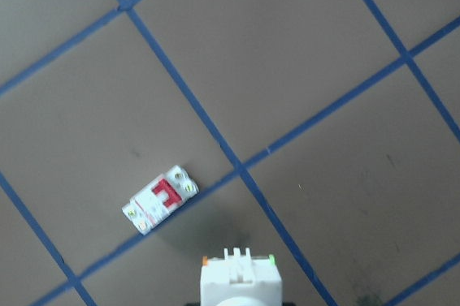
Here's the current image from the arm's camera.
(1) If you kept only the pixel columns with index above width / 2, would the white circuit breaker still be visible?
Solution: no
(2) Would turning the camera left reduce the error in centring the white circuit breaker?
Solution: yes
